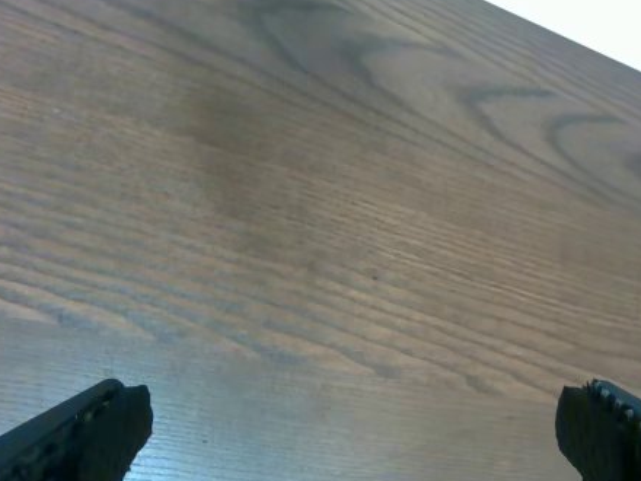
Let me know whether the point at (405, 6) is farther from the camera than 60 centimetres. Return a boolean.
false
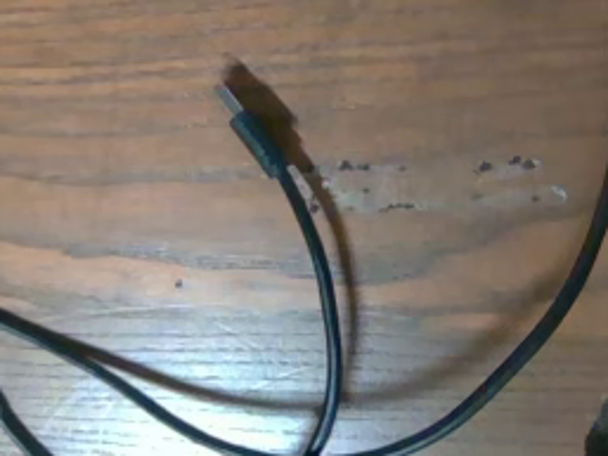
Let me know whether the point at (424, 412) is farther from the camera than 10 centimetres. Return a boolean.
true
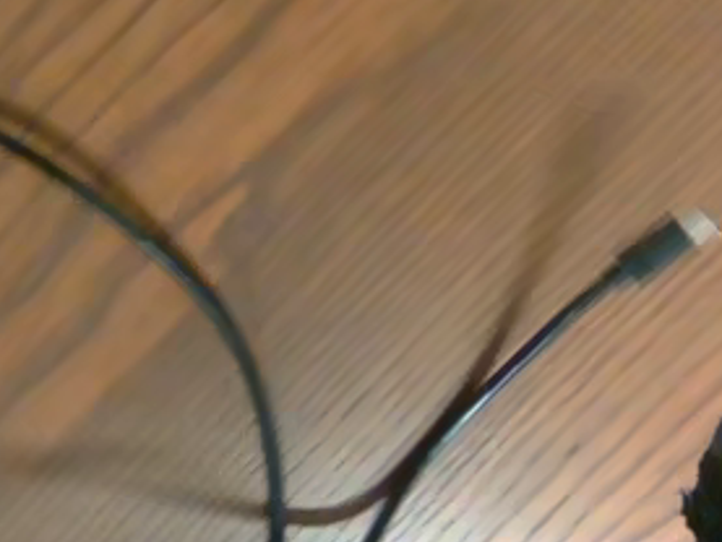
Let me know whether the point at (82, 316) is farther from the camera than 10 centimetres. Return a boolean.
true
